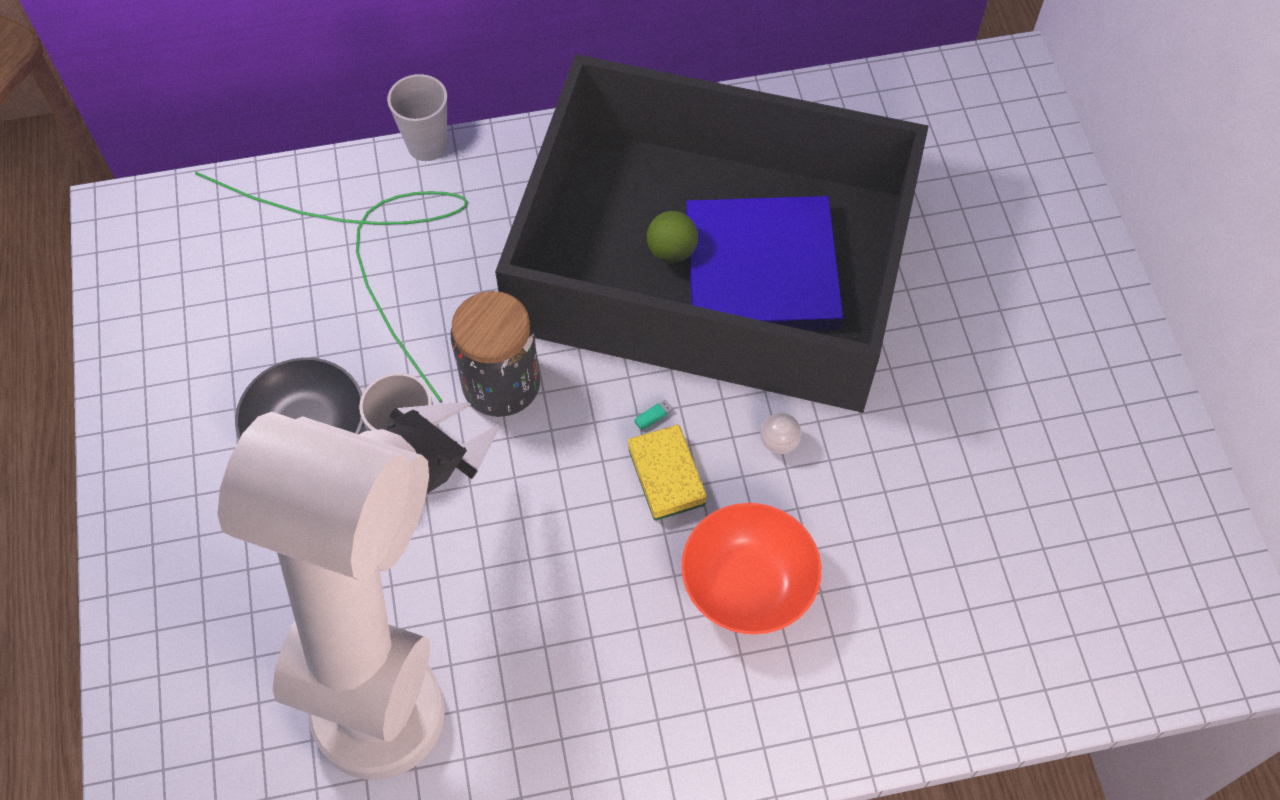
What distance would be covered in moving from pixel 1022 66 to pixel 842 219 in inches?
12.93

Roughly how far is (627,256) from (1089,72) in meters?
0.579

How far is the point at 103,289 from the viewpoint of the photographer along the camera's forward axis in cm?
160.4

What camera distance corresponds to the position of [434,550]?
1456mm

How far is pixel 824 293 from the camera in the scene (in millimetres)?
1567

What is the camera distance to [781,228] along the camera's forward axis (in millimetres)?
1607

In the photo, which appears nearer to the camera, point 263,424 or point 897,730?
point 263,424

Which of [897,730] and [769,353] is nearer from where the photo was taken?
[897,730]

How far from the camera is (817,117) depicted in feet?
5.174

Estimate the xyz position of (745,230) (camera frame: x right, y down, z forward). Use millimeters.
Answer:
(118, -190, 1606)

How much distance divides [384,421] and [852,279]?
0.539 meters

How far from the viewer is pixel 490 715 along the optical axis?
137.6 cm

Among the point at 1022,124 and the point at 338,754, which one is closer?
the point at 338,754

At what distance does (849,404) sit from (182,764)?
2.480 ft

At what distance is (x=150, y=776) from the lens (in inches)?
53.13

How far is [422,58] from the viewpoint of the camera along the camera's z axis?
1.856 meters

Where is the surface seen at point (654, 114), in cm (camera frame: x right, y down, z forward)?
(1.7, -32.8, 164.5)
